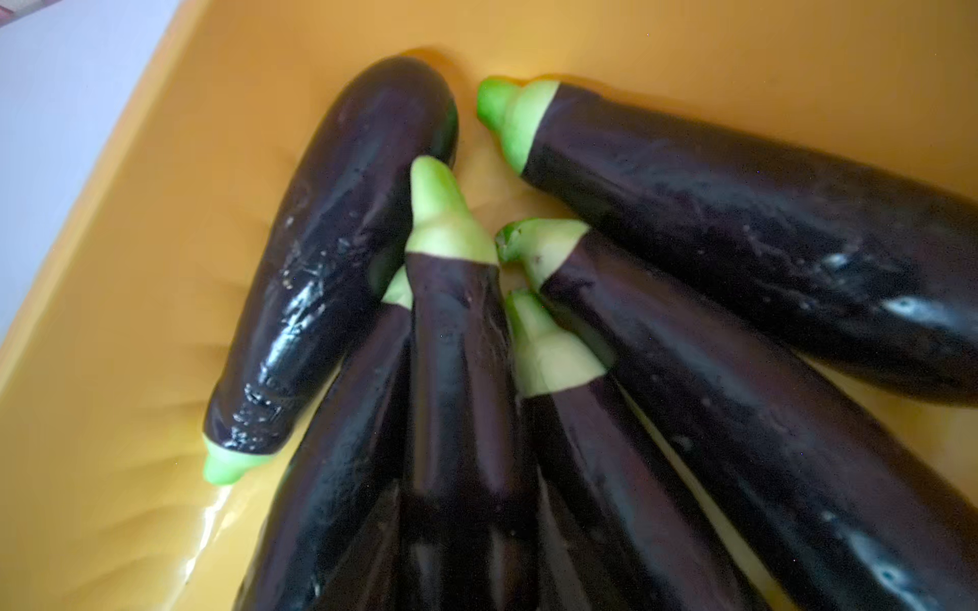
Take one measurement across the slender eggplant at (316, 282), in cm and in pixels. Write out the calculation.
True span ≈ 15.4 cm
Opposite edges: (219, 484), (423, 63)
Span in the image = √((423 - 219)² + (484 - 63)²) = 468 px
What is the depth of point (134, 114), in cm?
8.3
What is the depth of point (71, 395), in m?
0.093
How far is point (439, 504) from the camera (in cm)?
7.8
